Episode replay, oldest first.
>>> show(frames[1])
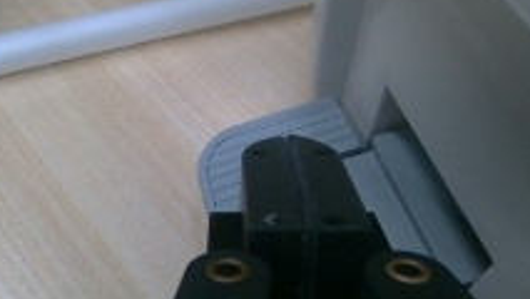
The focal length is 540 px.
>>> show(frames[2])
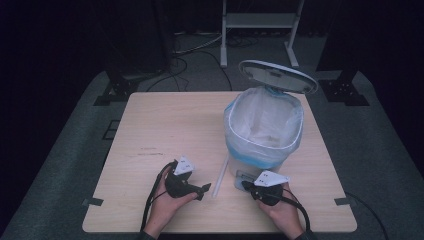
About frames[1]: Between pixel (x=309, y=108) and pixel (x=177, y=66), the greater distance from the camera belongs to pixel (x=177, y=66).
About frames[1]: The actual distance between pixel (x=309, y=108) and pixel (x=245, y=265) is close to 0.067 m.
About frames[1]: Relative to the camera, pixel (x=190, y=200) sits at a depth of 0.130 m.
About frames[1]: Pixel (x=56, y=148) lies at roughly 0.136 m from the camera.
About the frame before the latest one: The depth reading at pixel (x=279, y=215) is 0.071 m.
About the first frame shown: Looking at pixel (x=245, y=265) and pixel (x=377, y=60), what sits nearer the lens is pixel (x=245, y=265).
